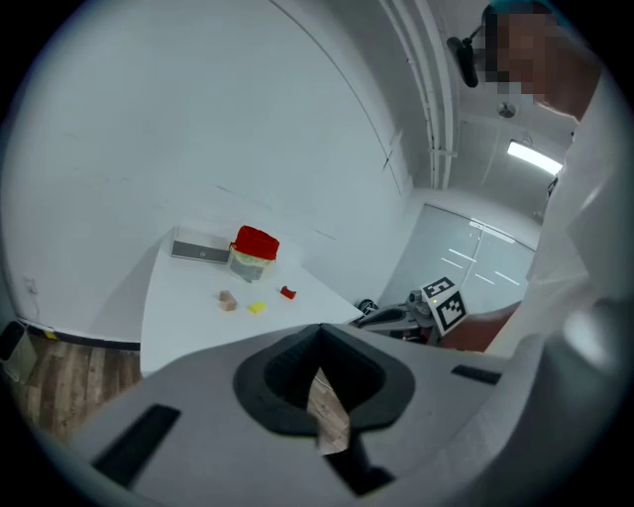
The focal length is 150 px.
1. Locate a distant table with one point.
(183, 296)
